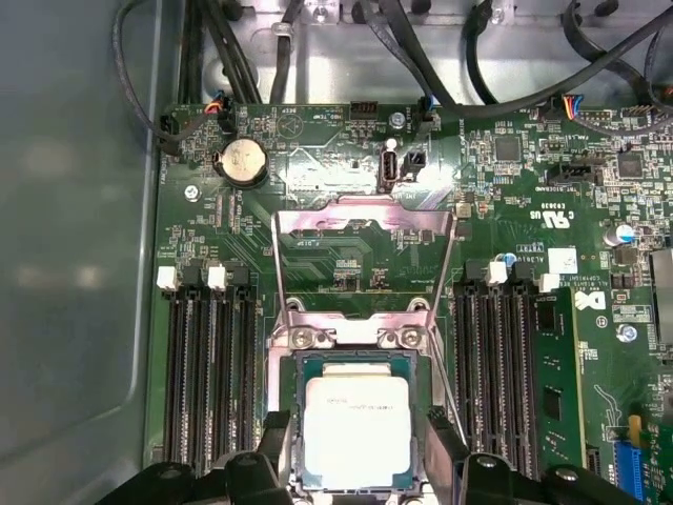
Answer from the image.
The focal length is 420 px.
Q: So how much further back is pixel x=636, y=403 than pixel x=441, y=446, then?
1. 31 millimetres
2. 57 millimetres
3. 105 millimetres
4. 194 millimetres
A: 2
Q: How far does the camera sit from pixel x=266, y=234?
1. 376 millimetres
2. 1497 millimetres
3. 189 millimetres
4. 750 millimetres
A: 3
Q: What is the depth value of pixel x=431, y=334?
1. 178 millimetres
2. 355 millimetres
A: 1
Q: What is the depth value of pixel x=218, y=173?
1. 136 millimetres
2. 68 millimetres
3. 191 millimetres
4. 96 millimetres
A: 3
